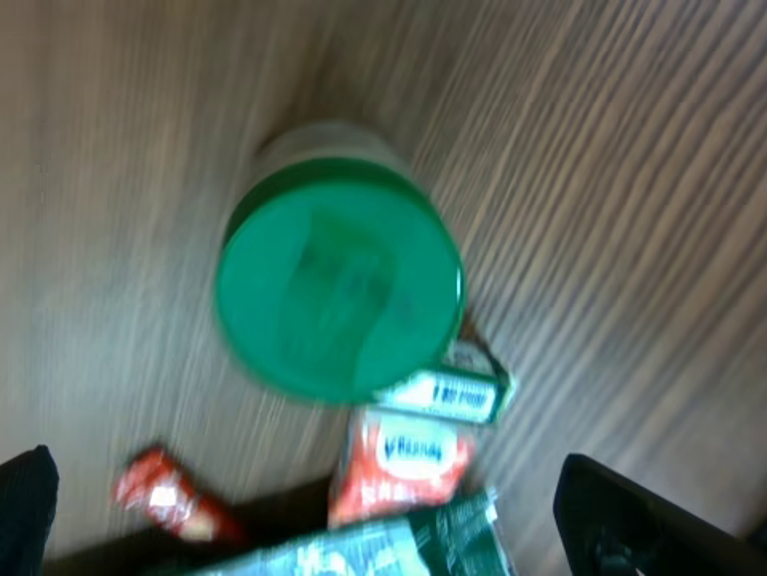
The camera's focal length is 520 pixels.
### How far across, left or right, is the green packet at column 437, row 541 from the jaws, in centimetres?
6.2 cm right

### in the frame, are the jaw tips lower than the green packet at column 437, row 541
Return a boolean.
false

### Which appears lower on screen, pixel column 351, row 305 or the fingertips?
the fingertips

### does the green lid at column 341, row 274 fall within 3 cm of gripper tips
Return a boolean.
false

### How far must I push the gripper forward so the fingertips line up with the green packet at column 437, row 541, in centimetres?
approx. 10.3 cm

